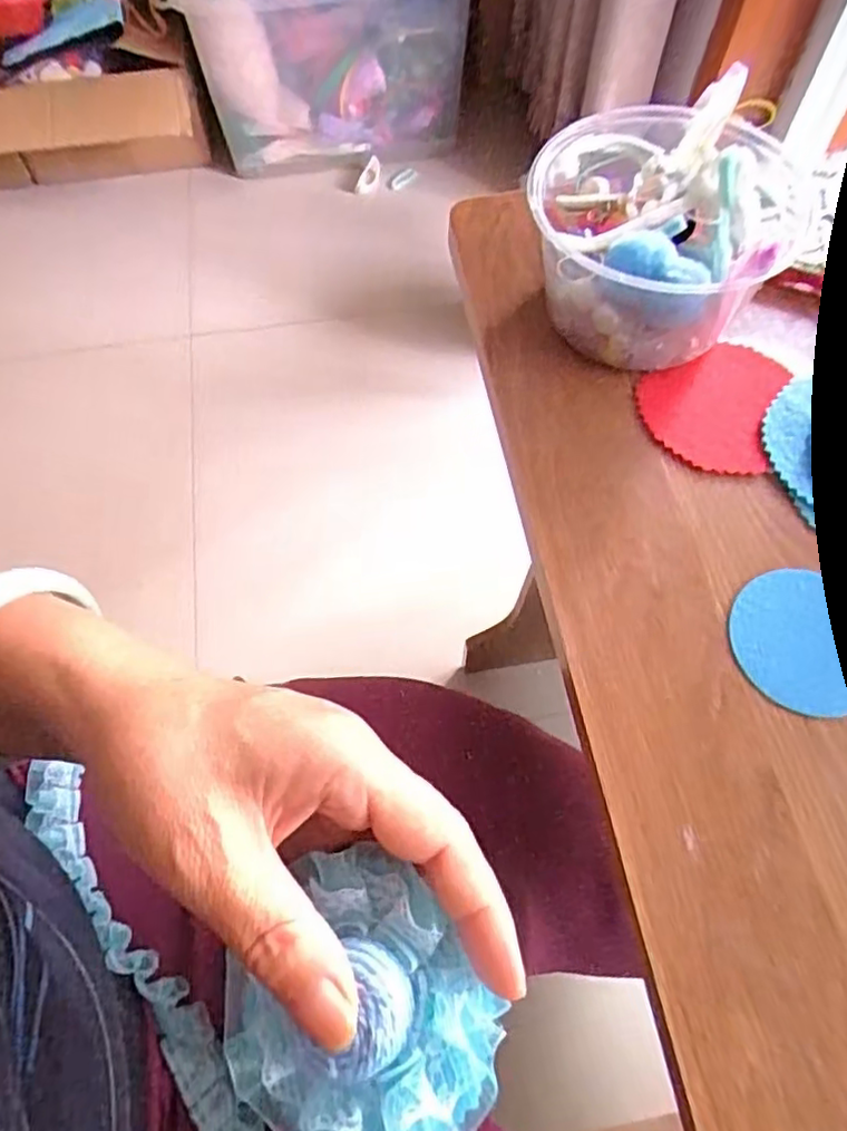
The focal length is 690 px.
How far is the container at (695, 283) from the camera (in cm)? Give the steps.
Endpoints: (543, 284), (814, 184)
Real size ≈ 12.6 cm
Size in the image = sqrt((814 - 543)^2 + (284 - 184)^2) = 289 px
Distance = focal length * real size / size in the image = 690 * 12.6 / 289 = 30.1 cm
